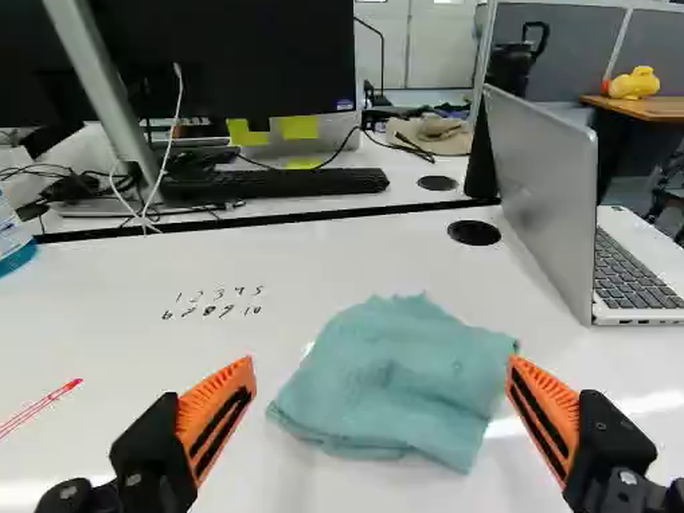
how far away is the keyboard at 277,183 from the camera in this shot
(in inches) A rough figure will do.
25

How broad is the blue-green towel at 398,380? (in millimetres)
167

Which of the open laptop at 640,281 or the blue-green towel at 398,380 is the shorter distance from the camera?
blue-green towel

